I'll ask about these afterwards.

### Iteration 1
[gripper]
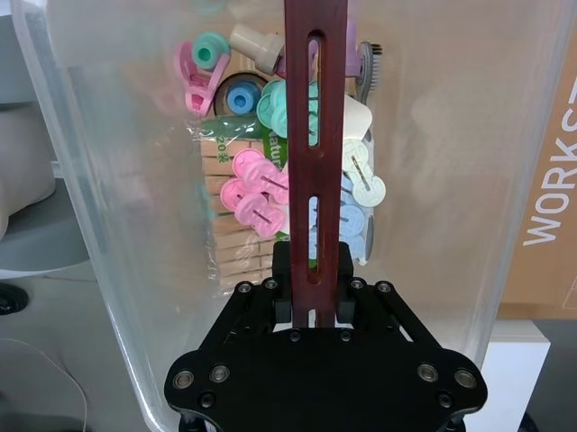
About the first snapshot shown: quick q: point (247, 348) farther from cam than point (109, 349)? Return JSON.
{"value": false}


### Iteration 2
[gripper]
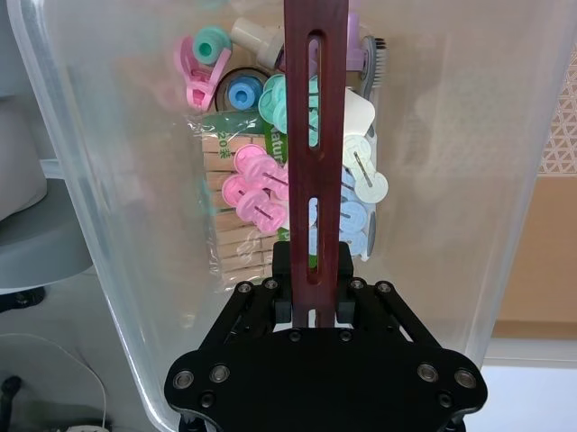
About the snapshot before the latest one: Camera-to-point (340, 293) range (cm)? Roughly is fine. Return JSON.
{"value_cm": 15}

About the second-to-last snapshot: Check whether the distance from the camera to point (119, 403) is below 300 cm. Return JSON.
{"value": true}

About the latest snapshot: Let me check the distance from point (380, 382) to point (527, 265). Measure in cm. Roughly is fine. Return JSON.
{"value_cm": 37}

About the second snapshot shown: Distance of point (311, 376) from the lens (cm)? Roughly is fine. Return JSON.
{"value_cm": 11}

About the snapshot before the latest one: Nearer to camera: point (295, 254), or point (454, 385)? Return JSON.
{"value": "point (454, 385)"}

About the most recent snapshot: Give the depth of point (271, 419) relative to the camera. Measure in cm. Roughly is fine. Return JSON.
{"value_cm": 10}

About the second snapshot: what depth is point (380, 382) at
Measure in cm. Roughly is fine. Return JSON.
{"value_cm": 11}

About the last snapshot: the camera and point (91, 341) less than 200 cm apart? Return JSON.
{"value": true}

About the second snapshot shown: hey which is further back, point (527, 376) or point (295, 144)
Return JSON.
{"value": "point (527, 376)"}

